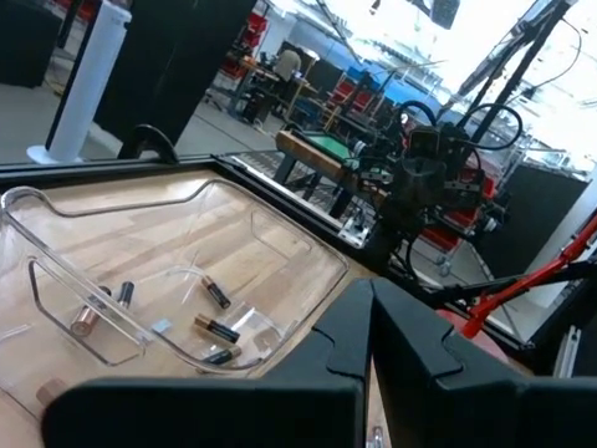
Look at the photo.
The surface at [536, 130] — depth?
4.536 meters.
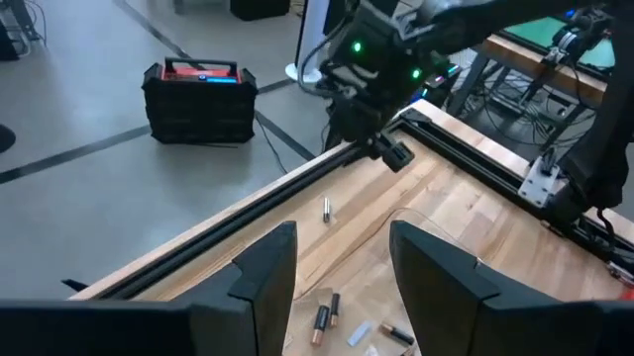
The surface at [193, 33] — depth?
2.892 meters.
